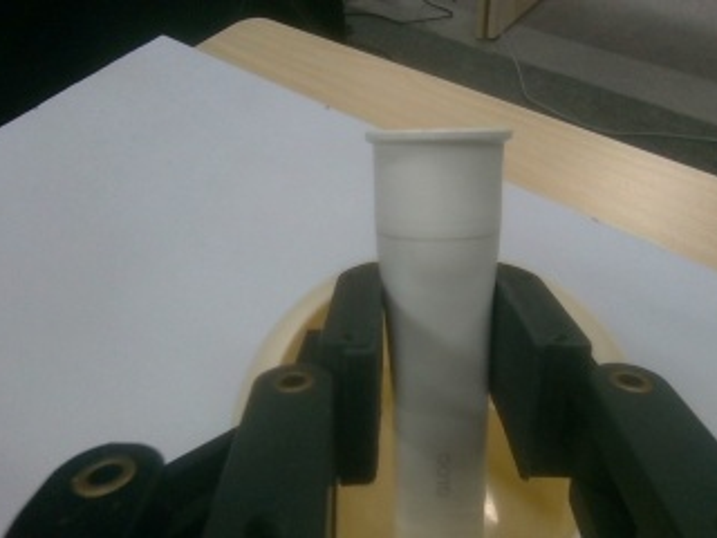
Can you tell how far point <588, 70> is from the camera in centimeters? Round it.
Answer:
Around 156 cm.
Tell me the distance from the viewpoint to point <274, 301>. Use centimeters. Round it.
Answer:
26 cm from the camera.
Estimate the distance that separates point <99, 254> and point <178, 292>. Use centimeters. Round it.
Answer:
6 cm or so.
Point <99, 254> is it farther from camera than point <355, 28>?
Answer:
No
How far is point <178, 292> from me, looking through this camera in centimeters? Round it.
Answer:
It's about 27 cm away.
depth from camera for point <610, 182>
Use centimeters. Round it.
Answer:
About 31 cm from the camera.
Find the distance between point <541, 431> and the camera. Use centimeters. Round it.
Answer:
That's 7 cm.
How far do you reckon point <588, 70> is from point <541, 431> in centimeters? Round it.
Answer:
Close to 180 cm.
